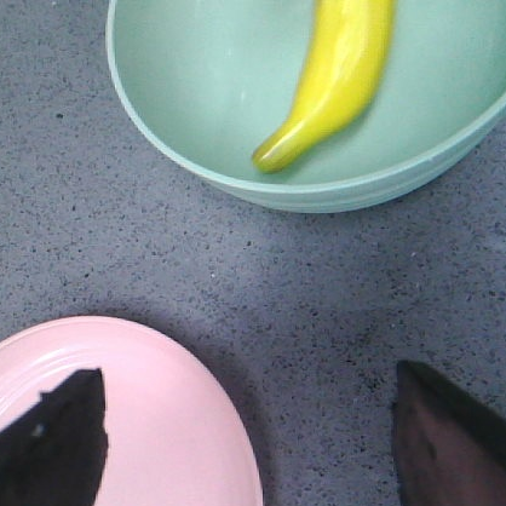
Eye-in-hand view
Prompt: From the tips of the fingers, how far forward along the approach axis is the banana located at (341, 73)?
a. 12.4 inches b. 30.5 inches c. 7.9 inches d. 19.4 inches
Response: c

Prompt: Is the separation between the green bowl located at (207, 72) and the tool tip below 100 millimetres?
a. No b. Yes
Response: a

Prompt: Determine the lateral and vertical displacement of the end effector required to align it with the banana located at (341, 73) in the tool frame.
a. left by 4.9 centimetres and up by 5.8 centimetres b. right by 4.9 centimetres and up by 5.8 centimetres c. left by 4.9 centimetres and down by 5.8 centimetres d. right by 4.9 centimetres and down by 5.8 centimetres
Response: b

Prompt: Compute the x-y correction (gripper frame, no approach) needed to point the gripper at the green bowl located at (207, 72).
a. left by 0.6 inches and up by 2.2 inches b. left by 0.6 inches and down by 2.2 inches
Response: a

